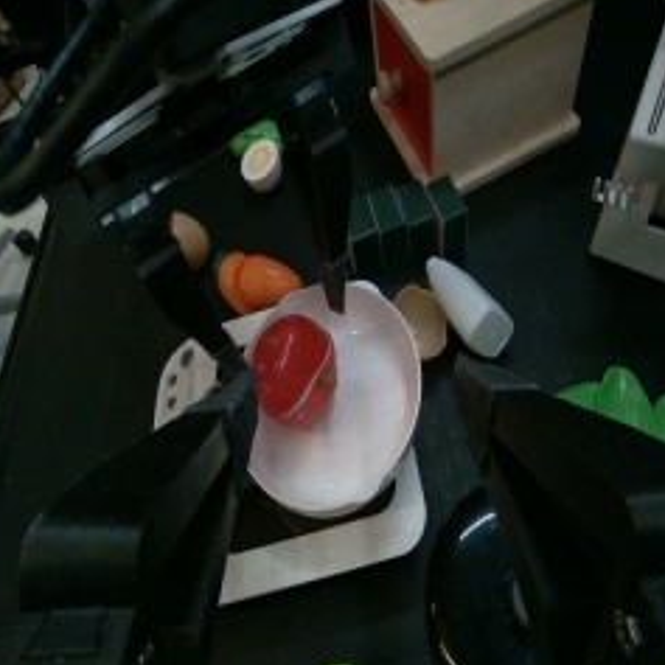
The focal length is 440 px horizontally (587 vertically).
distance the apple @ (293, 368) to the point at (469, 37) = 7.8 inches
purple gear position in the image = Not in frame
